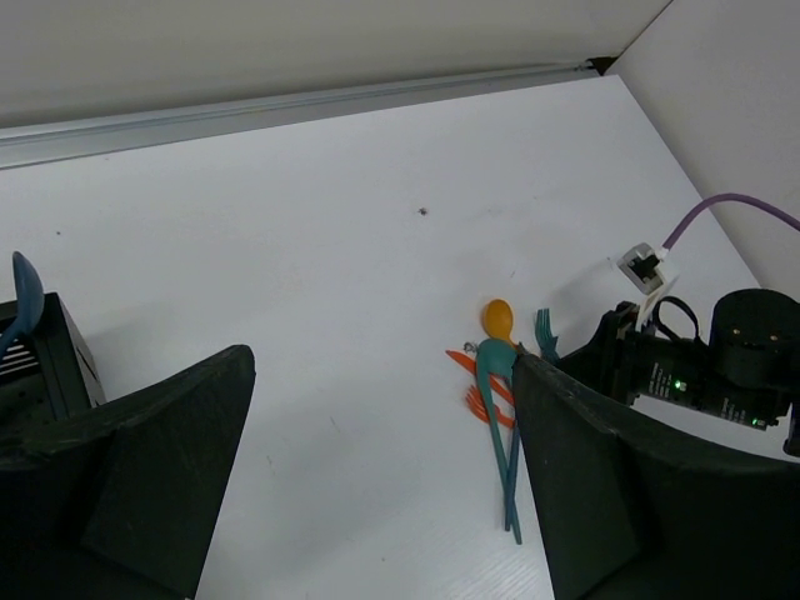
1. Say whether the teal spoon handle at (23, 300) is left of the gripper. Write 1 for yes and 0 for no.
1
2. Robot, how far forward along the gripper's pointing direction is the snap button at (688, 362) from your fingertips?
Not in view.
